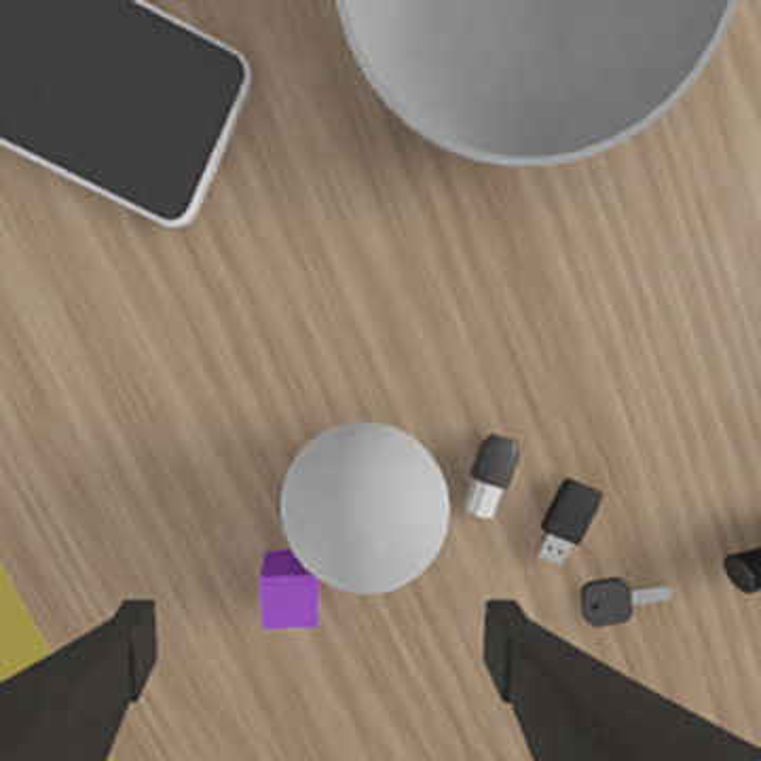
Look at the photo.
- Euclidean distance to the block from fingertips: 9 cm
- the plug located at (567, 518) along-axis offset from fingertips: 10 cm
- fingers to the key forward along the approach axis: 10 cm
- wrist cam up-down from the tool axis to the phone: up 17 cm
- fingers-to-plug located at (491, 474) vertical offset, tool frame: up 1 cm
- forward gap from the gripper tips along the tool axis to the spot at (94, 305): 11 cm
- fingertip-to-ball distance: 5 cm
